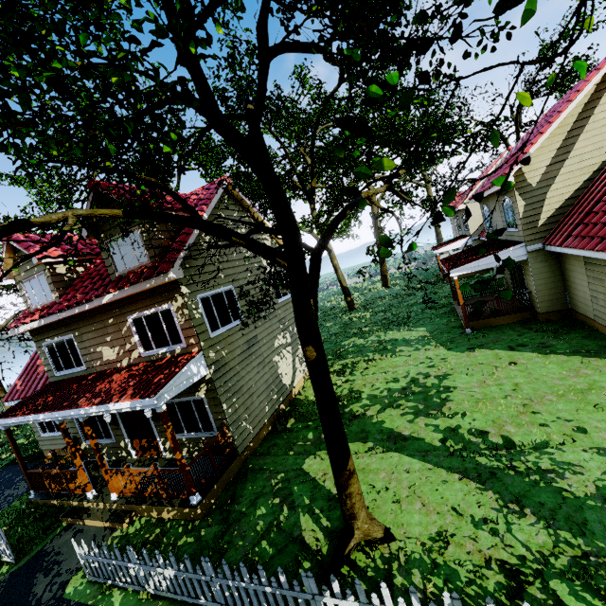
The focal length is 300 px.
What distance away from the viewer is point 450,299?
2184cm

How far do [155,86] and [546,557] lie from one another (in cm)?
866

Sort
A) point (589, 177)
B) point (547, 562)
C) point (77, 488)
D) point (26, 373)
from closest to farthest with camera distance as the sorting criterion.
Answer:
point (547, 562)
point (77, 488)
point (589, 177)
point (26, 373)

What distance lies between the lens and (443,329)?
16234 mm

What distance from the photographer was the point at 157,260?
29.0 ft

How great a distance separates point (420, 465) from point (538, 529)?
2.44 metres

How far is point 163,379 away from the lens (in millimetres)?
7965

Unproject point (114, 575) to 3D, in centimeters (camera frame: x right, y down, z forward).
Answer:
(-434, 625, 696)

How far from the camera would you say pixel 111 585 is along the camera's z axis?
6699mm

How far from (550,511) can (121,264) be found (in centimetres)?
1191

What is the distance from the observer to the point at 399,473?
7.24 m

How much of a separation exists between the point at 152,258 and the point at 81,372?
6.00 meters

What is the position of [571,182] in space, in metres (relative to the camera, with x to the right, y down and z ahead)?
(10.66, -4.79, 12.03)

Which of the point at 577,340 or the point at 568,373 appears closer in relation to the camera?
the point at 568,373

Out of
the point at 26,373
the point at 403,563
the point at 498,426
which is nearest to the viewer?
the point at 403,563

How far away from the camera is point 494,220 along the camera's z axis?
56.1 ft

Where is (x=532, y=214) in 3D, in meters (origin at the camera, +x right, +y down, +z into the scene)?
(9.61, -3.71, 12.69)

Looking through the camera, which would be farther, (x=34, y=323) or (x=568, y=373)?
(x=34, y=323)

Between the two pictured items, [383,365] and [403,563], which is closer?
[403,563]

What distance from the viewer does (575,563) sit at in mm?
4539

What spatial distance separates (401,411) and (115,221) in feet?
31.2

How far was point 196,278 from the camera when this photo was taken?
949cm

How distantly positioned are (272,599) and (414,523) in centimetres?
290
